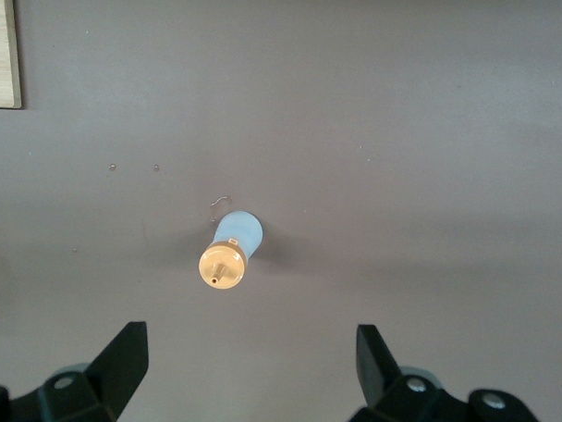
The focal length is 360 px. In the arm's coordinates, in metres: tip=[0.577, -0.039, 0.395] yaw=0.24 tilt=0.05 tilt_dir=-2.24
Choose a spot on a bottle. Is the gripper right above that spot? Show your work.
Bottle: pixel (238, 236)
Going straight down, the gripper lands at: (279, 202)
Gap right in the picture ≈ -0.050 m
Gap up in the picture ≈ -0.028 m
Picture right, in the arm's axes = (cos(yaw), sin(yaw)) = (cos(0.24), sin(0.24)) = (0.971, 0.238)
Picture up, in the arm's axes = (-sin(yaw), cos(yaw)) = (-0.238, 0.971)
Move = gap right × picture right + gap up × picture up = -0.050 × (0.971, 0.238) + (-0.028) × (-0.238, 0.971) = (-0.042, -0.039) m
Goal = tip + move = (0.577, -0.039) + (-0.042, -0.039) = (0.535, -0.078) m
Length of the move = √((-0.042)² + (-0.039)²) = 0.057 m
Lined up (within 0.02 m)? 0.057 ≥ 0.02, so no
